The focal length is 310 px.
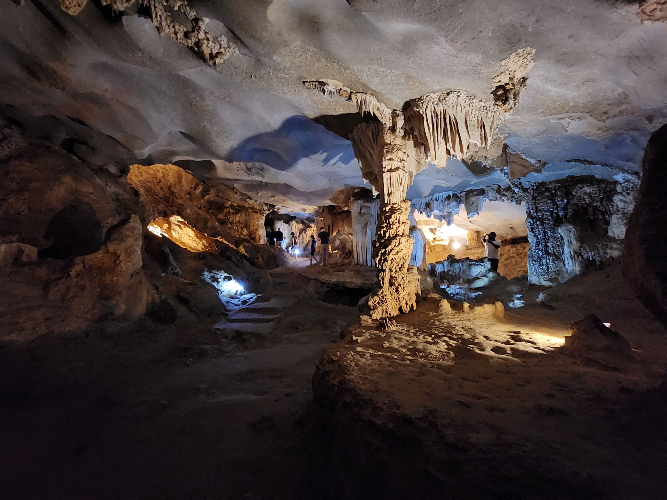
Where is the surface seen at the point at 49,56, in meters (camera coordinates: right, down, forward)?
(-4.81, -3.28, 5.19)

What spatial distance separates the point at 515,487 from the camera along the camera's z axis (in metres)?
1.62

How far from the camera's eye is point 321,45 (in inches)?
178

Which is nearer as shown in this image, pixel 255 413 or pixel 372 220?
pixel 255 413

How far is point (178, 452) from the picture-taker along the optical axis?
3.06m

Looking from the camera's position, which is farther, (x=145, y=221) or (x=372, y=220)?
(x=372, y=220)

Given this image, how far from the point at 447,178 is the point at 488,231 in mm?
9503

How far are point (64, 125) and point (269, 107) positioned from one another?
480cm

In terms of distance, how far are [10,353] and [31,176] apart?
136 inches

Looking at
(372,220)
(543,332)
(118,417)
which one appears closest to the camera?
(118,417)

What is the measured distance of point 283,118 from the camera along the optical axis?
6.87 meters

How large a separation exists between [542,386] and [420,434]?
58.8 inches

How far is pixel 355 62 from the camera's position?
4816 millimetres

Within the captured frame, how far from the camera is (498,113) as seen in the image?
226 inches

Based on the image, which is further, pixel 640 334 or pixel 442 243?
pixel 442 243

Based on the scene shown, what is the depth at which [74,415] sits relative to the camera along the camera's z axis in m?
3.68

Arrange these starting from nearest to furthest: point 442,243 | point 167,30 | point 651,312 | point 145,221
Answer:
point 651,312 → point 167,30 → point 145,221 → point 442,243

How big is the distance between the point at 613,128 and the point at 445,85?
415 cm

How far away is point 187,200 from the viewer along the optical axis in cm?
1487

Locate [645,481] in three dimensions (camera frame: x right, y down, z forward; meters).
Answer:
(1.60, 1.19, 1.57)

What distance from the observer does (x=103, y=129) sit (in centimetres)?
720

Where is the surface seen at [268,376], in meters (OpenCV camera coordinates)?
(-1.06, 2.07, 5.00)

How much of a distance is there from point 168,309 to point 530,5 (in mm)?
8101
